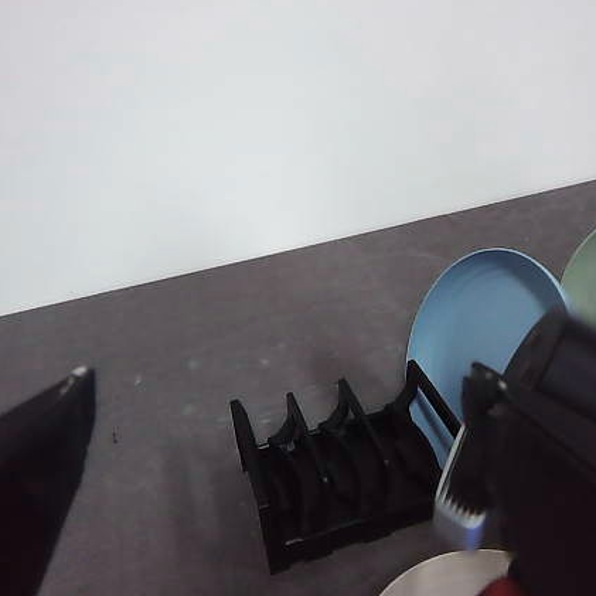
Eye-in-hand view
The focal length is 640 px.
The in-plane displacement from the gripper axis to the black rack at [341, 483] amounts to 5.2 cm right and 30.0 cm down.
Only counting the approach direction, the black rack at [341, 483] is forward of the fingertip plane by 33.0 cm.
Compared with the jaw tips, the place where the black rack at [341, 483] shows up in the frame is lower.
